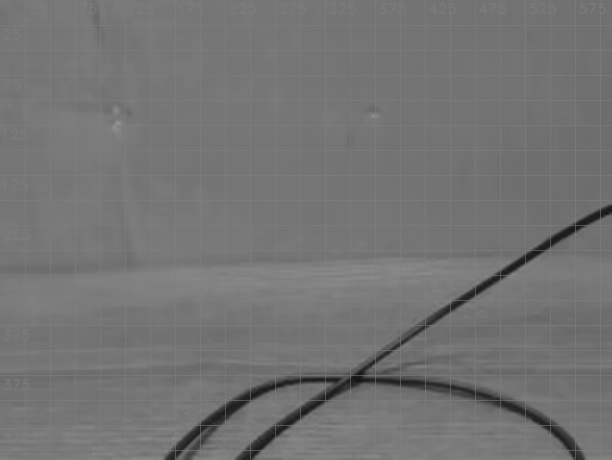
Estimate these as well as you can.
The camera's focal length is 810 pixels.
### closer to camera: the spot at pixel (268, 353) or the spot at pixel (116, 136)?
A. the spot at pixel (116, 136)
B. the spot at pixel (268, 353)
B

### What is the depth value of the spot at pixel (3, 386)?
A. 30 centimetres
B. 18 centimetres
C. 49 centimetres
C

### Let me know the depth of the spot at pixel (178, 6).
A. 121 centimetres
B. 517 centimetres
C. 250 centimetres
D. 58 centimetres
D

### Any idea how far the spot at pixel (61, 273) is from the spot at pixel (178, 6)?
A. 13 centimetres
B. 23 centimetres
B

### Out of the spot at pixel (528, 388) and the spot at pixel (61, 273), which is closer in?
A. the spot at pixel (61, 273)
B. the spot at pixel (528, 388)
B

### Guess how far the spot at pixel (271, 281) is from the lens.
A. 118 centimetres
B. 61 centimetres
B

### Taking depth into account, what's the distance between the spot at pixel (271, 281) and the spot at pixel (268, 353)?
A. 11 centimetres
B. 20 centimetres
A

